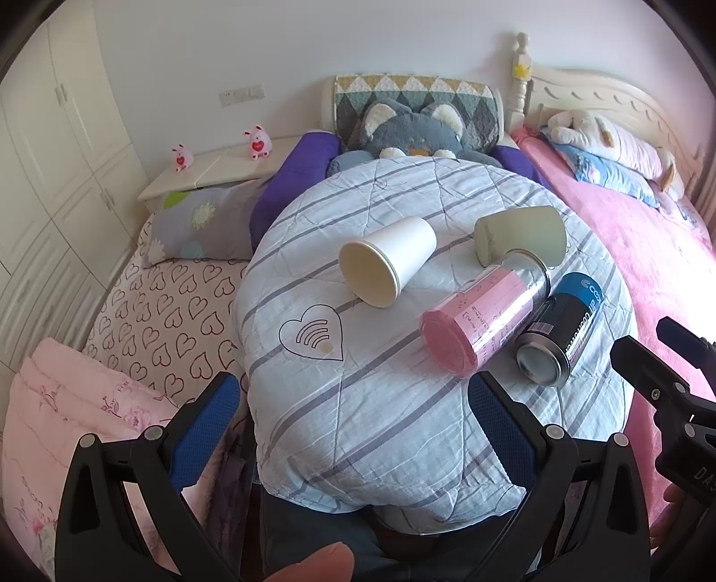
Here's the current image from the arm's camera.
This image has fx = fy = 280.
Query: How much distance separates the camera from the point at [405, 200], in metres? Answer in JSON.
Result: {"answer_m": 0.398}
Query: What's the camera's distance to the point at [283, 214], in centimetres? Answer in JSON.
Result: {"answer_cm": 41.0}
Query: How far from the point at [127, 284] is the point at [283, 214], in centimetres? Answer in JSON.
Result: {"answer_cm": 111.0}
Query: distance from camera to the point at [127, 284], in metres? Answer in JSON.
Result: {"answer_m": 0.982}
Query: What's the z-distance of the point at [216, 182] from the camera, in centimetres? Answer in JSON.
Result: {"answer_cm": 106.3}
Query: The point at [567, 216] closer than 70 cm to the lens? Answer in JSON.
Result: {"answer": true}
